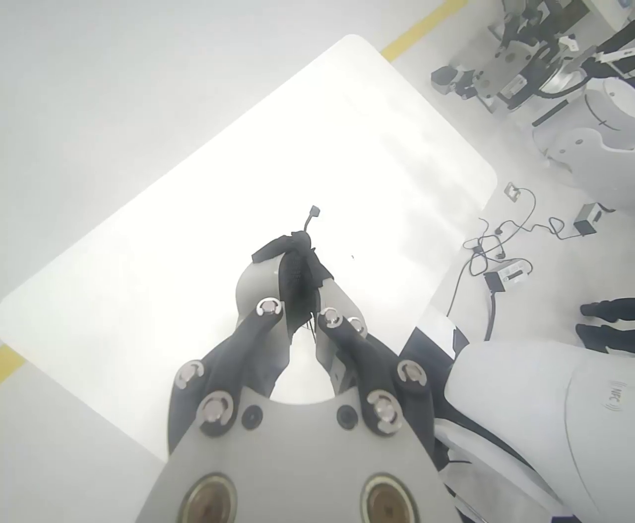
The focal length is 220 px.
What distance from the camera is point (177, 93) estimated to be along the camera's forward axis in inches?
44.91

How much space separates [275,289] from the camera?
0.350ft

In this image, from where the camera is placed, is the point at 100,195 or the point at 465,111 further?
the point at 465,111

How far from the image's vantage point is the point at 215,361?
0.256ft

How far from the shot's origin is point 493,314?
1.40m

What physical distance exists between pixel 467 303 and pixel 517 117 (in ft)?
5.66

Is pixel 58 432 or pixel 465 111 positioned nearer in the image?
pixel 58 432

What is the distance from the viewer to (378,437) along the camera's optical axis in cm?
5.7

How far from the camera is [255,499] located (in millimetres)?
47

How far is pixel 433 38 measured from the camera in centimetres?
175.3

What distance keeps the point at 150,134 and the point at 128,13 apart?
2.310 ft

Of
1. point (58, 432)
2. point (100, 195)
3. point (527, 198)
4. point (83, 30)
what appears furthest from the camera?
point (527, 198)

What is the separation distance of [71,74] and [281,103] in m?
1.27

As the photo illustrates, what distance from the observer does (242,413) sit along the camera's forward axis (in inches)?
2.43

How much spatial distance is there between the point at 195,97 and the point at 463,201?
1346mm

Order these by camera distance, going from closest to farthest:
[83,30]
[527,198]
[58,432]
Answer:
[58,432] → [83,30] → [527,198]

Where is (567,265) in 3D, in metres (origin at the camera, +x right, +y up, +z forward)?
(1.969, -0.044, 1.658)

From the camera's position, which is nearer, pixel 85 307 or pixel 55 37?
pixel 85 307

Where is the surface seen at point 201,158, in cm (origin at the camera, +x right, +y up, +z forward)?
(-20.8, 20.4, 44.2)

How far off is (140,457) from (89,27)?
1.82 m

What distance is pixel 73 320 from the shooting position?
0.35 m

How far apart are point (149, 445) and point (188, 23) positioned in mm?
1878

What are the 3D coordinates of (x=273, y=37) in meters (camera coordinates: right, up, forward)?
(-0.195, 1.367, 1.356)
